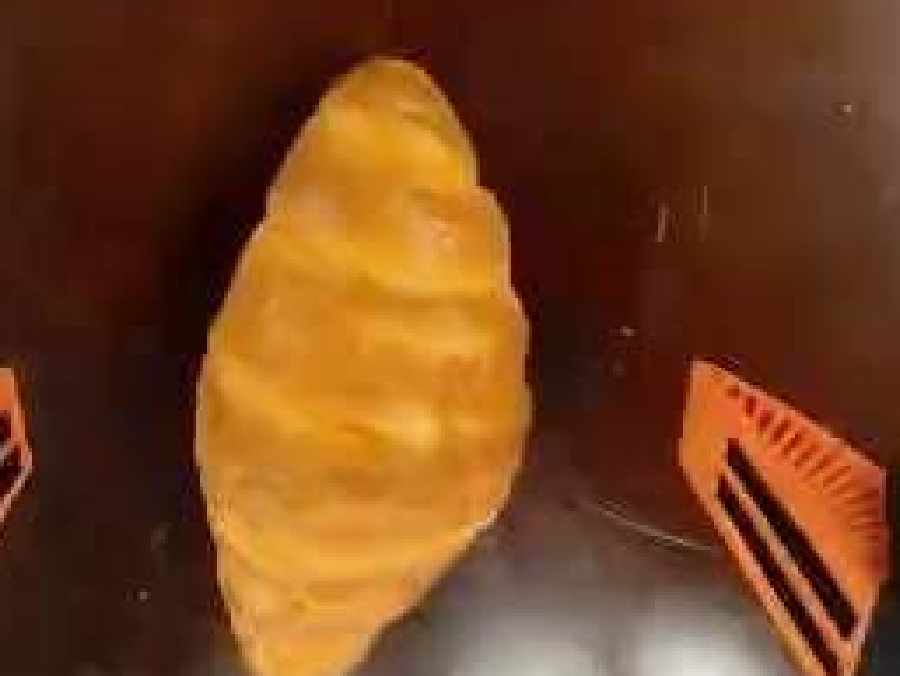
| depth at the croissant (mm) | 149 |
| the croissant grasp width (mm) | 62 |
